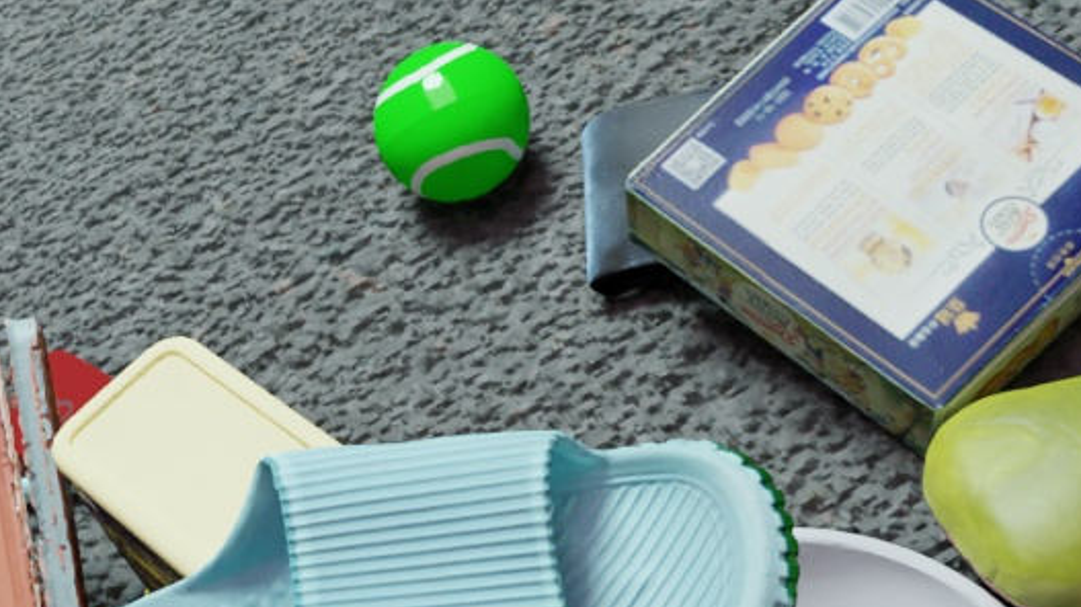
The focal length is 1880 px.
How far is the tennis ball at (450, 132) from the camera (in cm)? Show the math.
Opposite edges: (450, 41), (450, 203)
True span ≈ 6.8 cm
Apparent span = 203 - 41 = 162 px
Depth = focal length × true span / apparent span = 1880 × 6.8 / 162 = 78.9 cm
